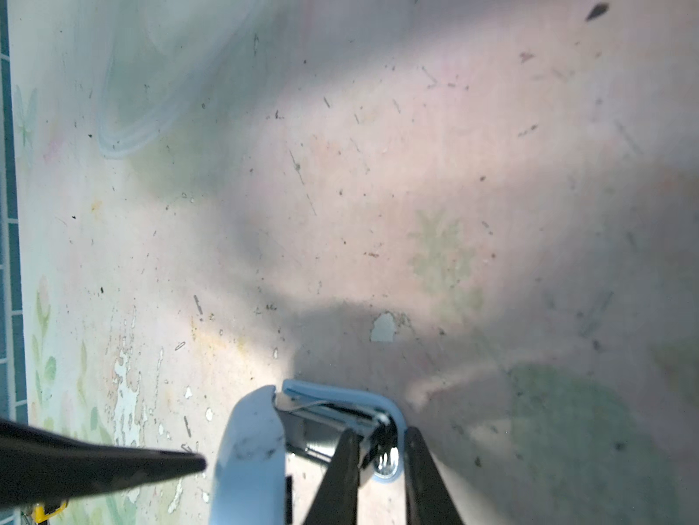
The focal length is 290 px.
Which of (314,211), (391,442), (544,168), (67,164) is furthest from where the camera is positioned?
(67,164)

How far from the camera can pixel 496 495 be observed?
8.2 centimetres

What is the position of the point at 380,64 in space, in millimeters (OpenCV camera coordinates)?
(11, -65, 106)

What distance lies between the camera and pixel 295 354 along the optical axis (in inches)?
5.19

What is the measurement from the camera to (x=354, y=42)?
0.113 meters

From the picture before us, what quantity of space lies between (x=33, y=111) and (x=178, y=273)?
1.144ft

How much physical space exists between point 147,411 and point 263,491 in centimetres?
18.9

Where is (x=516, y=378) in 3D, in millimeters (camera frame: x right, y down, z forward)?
(48, 31, 79)

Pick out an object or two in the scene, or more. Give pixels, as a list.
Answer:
- stapler [251,449]

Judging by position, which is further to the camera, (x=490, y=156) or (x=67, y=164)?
(x=67, y=164)

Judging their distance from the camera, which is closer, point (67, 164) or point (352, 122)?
point (352, 122)

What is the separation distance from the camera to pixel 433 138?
94 millimetres

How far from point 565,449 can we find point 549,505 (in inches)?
0.64

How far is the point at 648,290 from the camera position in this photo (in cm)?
6.2

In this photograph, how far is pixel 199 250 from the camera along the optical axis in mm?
177

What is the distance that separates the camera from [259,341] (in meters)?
0.147

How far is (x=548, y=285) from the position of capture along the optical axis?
7.5 cm

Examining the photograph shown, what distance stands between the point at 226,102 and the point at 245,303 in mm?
97
